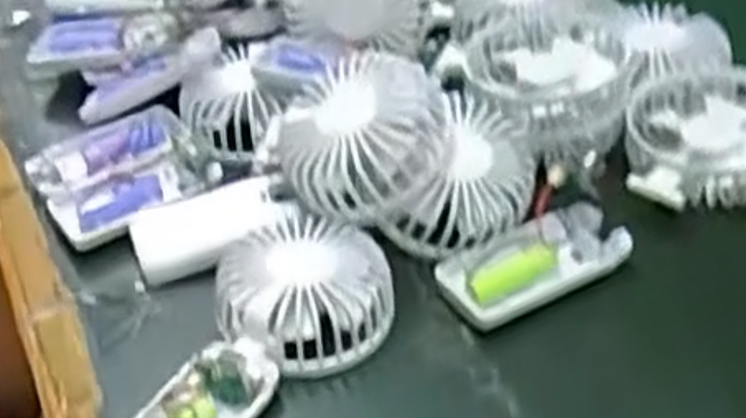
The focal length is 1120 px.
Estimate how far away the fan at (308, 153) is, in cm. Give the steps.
Edge pixels: (149, 285), (423, 70)
Actual size ≈ 18.3 cm
Size in the image = √((423 − 149)² + (285 − 70)²) = 348 px
Distance = focal length × actual size / size in the image = 1120 × 18.3 / 348 = 58.9 cm
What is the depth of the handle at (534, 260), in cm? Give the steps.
Edge pixels: (450, 305), (623, 225)
Actual size ≈ 9.6 cm
Size in the image = √((623 − 450)² + (305 − 225)²) = 191 px
Distance = focal length × actual size / size in the image = 1120 × 9.6 / 191 = 56.3 cm
